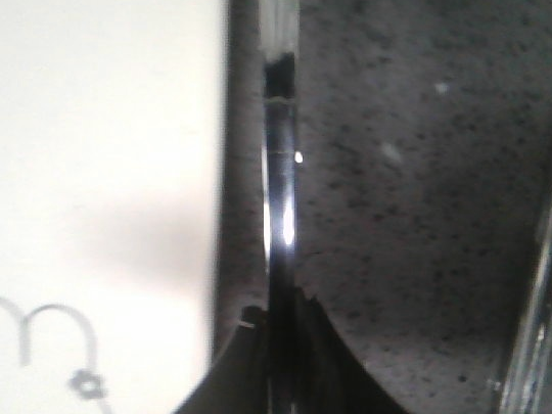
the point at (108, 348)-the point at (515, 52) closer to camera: point at (515, 52)
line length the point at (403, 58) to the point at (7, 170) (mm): 120
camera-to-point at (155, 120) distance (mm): 146
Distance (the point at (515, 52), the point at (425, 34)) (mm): 25
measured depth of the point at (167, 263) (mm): 155
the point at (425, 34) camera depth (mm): 138
